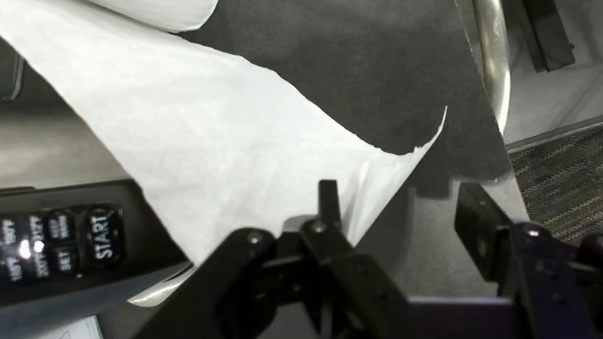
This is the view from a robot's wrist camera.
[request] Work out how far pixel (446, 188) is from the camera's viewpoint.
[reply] approx. 31.8 centimeters
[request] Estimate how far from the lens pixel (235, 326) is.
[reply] approx. 9.8 centimeters
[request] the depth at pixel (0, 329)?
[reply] approx. 16.3 centimeters
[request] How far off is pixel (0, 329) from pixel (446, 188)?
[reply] approx. 27.7 centimeters
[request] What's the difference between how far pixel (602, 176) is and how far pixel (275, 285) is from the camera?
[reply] approx. 94.6 centimeters
